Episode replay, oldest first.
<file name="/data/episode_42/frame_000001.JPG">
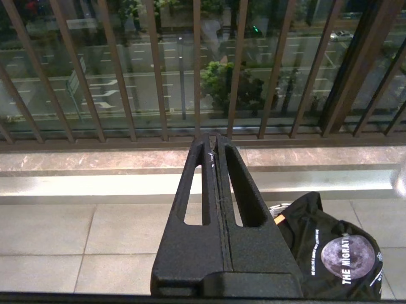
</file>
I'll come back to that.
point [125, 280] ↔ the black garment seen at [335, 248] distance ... 75.2 centimeters
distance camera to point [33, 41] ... 78.9 centimeters
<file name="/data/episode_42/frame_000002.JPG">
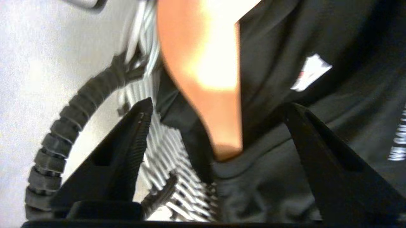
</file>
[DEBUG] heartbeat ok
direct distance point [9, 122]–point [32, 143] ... 6.4 centimeters
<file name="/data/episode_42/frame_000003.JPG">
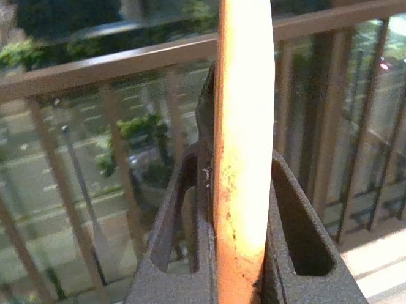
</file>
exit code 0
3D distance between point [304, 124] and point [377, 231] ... 59.5 centimeters
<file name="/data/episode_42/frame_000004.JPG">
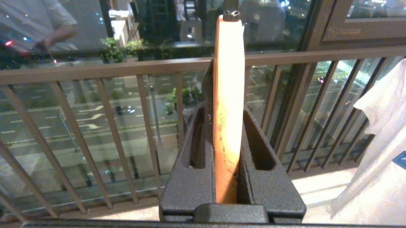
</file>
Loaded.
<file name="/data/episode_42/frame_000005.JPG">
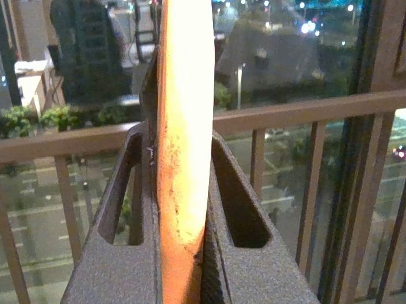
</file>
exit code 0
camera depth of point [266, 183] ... 81.5 centimeters
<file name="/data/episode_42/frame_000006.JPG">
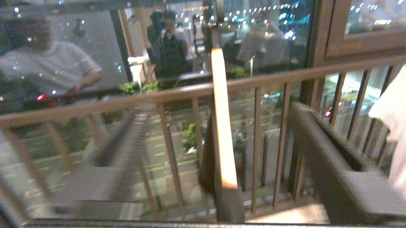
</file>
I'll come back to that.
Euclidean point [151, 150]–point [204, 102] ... 29.1 centimeters
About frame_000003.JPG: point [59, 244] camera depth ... 87.6 centimeters
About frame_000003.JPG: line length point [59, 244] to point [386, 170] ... 95.0 centimeters
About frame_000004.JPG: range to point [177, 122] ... 82.8 centimeters
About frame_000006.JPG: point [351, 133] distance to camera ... 102.4 centimeters
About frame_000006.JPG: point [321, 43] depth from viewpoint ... 82.2 centimeters
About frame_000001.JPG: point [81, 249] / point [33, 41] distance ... 80.4 centimeters
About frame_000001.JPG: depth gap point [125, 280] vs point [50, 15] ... 29.7 centimeters
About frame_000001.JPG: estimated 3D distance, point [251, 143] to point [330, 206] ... 50.8 centimeters
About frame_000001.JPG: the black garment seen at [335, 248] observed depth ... 79.1 centimeters
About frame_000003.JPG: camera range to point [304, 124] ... 101.2 centimeters
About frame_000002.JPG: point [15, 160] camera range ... 49.8 centimeters
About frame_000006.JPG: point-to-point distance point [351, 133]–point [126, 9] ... 114.0 centimeters
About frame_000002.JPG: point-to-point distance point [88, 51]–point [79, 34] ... 3.4 centimeters
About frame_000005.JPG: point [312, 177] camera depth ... 82.4 centimeters
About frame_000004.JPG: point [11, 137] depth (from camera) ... 70.4 centimeters
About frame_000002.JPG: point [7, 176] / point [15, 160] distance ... 5.7 centimeters
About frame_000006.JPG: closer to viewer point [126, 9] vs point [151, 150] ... point [126, 9]
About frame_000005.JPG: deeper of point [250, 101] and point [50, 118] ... point [250, 101]
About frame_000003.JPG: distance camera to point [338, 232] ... 127.5 centimeters
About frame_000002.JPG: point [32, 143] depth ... 48.5 centimeters
